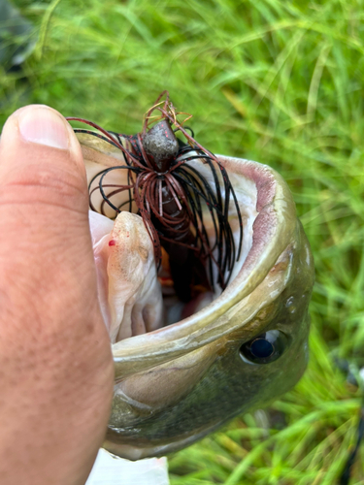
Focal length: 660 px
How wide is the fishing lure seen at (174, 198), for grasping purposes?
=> 0.04 metres
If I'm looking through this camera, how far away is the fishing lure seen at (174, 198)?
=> 0.19 metres
